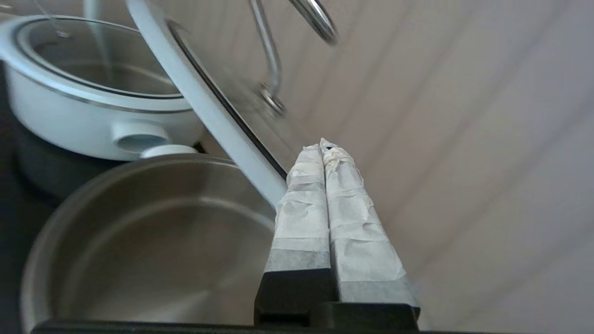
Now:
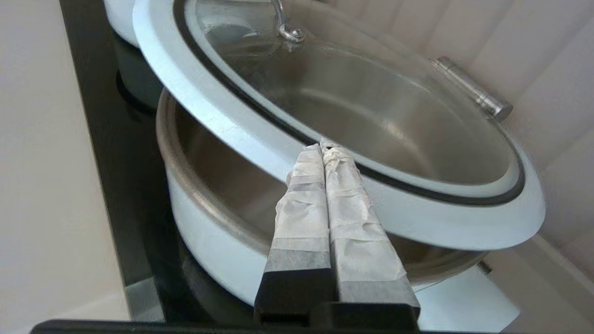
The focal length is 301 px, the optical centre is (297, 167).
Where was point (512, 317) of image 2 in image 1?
out of view
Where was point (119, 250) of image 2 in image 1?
out of view
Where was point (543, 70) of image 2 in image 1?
[403, 206]
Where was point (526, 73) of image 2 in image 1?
[393, 205]
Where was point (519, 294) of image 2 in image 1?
out of view
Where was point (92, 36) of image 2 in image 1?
out of view
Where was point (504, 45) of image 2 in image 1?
[377, 179]
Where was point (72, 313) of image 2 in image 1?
out of view
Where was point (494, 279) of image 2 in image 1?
out of view
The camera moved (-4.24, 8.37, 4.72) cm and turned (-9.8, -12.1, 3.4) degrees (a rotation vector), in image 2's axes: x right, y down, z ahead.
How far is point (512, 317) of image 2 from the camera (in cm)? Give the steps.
In image 1: out of view, so can't triangulate
Estimated depth ≈ 20.4 cm
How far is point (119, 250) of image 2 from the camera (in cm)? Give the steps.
In image 1: out of view, so can't triangulate
Estimated depth ≈ 26.3 cm
